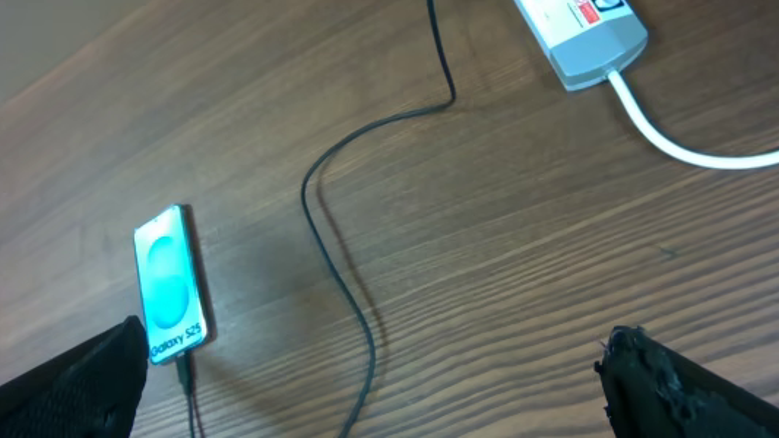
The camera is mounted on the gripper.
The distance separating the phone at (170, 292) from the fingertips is 419 mm.
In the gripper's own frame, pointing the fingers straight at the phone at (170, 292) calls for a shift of 200 mm to the left and 222 mm down.
